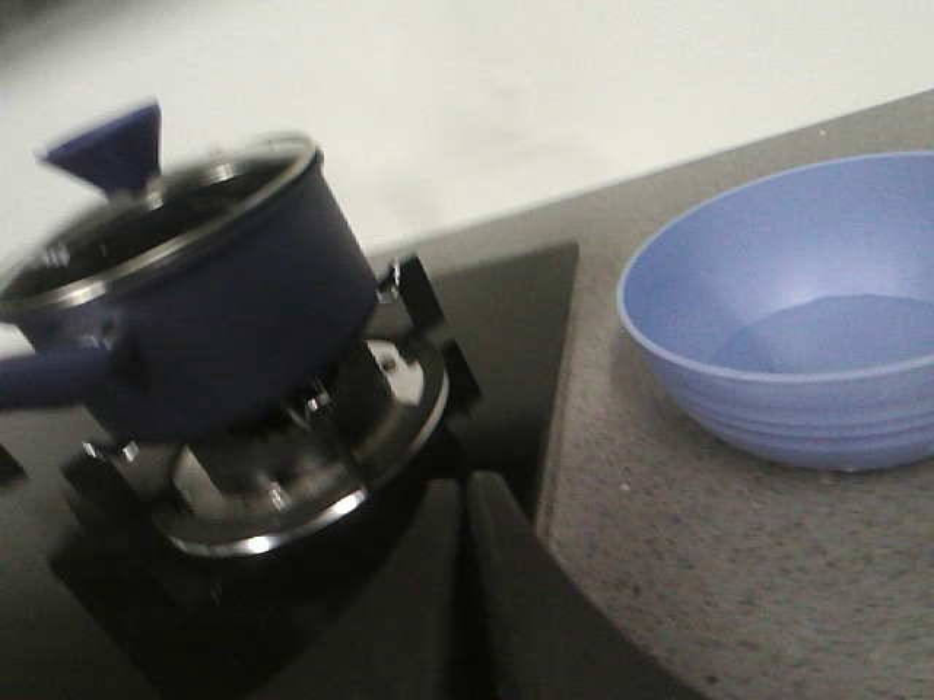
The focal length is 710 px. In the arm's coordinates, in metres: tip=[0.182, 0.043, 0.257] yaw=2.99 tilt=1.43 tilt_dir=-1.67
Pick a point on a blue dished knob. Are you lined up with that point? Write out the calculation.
Blue dished knob: pixel (114, 156)
Where the gripper would land if lowered straight down: below the picture
Error right in the picture ≈ -0.143 m
Error up in the picture ≈ 0.237 m
Picture right, in the arm's axes = (cos(yaw), sin(yaw)) = (cos(2.99), sin(2.99)) = (-0.989, 0.151)
Picture up, in the arm's axes = (-sin(yaw), cos(yaw)) = (-0.151, -0.989)
Move = error right · picture right + error up · picture up = -0.143 · (-0.989, 0.151) + 0.237 · (-0.151, -0.989) = (0.106, -0.256) m
Goal = tip + move = (0.182, 0.043) + (0.106, -0.256) = (0.288, -0.213) m
Distance to move = √(0.106² + (-0.256)²) = 0.277 m
Lined up (within 0.02 m)? 0.277 ≥ 0.02, so no
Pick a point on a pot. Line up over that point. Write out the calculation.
Pot: pixel (190, 302)
Where the gripper would land if lowered straight down: below the picture
Error right in the picture ≈ -0.120 m
Error up in the picture ≈ 0.179 m
Picture right, in the arm's axes = (cos(yaw), sin(yaw)) = (cos(2.99), sin(2.99)) = (-0.989, 0.151)
Picture up, in the arm's axes = (-sin(yaw), cos(yaw)) = (-0.151, -0.989)
Move = error right · picture right + error up · picture up = -0.120 · (-0.989, 0.151) + 0.179 · (-0.151, -0.989) = (0.092, -0.195) m
Goal = tip + move = (0.182, 0.043) + (0.092, -0.195) = (0.274, -0.152) m
Distance to move = √(0.092² + (-0.195)²) = 0.216 m
Lined up already (within 0.02 m)? 0.216 ≥ 0.02, so no
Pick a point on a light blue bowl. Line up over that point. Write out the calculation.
Light blue bowl: pixel (777, 306)
Where the gripper would land if lowered straight down: below the picture
Error right in the picture ≈ 0.106 m
Error up in the picture ≈ 0.205 m
Picture right, in the arm's axes = (cos(yaw), sin(yaw)) = (cos(2.99), sin(2.99)) = (-0.989, 0.151)
Picture up, in the arm's axes = (-sin(yaw), cos(yaw)) = (-0.151, -0.989)
Move = error right · picture right + error up · picture up = 0.106 · (-0.989, 0.151) + 0.205 · (-0.151, -0.989) = (-0.136, -0.187) m
Goal = tip + move = (0.182, 0.043) + (-0.136, -0.187) = (0.046, -0.144) m
Distance to move = √((-0.136)² + (-0.187)²) = 0.231 m
Lined up already (within 0.02 m)? 0.231 ≥ 0.02, so no
